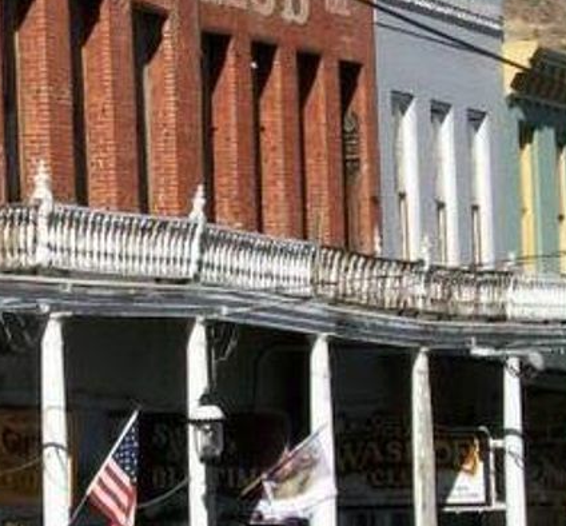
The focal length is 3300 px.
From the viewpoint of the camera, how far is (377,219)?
44.3m

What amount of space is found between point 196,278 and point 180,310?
679 millimetres

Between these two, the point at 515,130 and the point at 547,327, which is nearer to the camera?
the point at 547,327

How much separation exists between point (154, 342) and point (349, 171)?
683 cm

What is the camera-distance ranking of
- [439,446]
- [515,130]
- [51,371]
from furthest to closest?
[515,130] → [439,446] → [51,371]

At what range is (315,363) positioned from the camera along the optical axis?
3507cm

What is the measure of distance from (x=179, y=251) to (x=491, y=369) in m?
13.8

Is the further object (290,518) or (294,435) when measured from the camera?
(294,435)

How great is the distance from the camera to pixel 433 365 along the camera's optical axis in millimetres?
44592

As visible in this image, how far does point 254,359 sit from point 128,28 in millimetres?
5558

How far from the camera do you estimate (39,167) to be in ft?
103

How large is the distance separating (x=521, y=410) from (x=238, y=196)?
5.35 metres

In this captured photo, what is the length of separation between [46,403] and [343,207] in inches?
584

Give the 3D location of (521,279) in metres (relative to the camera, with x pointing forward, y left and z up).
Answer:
(41.55, -2.98, -0.21)

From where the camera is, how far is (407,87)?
151 ft

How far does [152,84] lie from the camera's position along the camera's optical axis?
38.6 metres

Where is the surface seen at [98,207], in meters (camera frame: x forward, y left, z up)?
(36.33, 2.03, 0.61)

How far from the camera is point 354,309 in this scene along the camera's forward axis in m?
36.7

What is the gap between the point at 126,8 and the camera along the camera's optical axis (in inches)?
1468

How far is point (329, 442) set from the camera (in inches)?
1355

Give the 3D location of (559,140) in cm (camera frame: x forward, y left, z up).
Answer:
(5210, -435, 192)

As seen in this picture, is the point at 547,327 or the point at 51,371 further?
the point at 547,327

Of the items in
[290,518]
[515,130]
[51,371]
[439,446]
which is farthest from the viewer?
[515,130]
